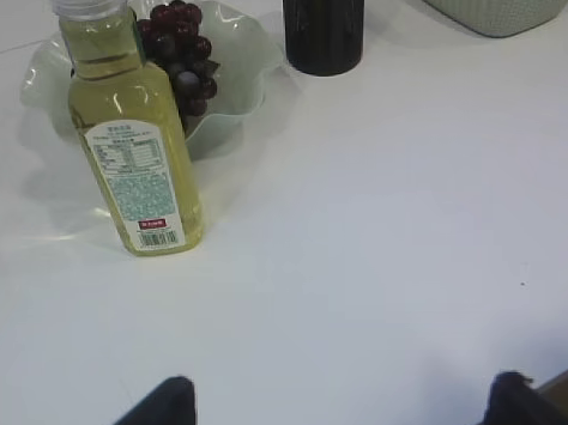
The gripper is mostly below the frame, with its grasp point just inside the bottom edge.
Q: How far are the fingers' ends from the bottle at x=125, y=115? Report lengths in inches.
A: 11.3
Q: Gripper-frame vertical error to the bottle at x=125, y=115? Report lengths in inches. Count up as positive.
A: 1.1
